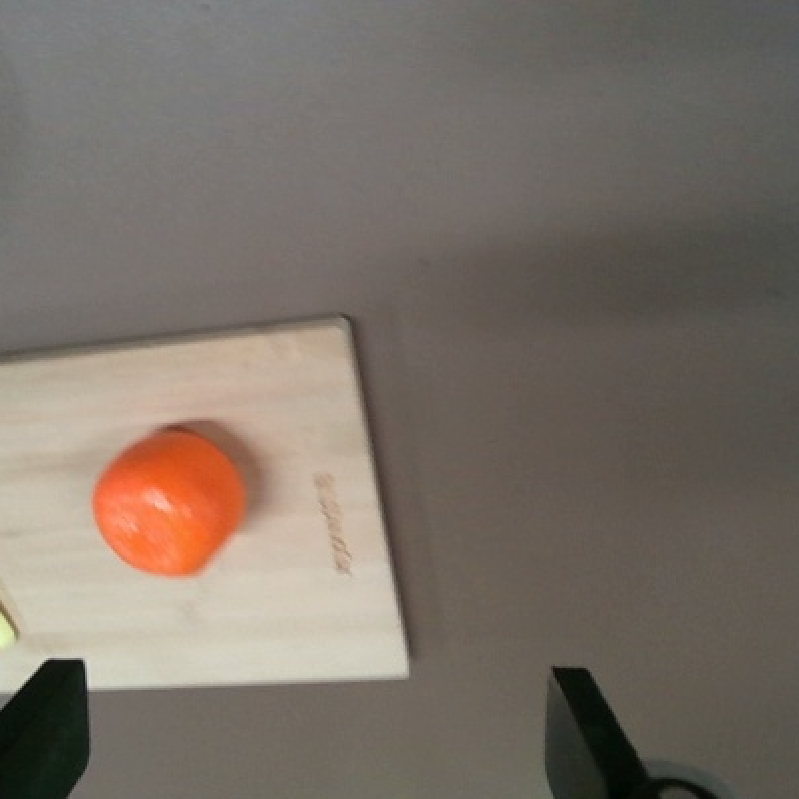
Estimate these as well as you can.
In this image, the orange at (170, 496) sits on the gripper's left.
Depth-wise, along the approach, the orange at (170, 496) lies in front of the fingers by 8.2 inches.
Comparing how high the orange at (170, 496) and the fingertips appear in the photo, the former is higher.
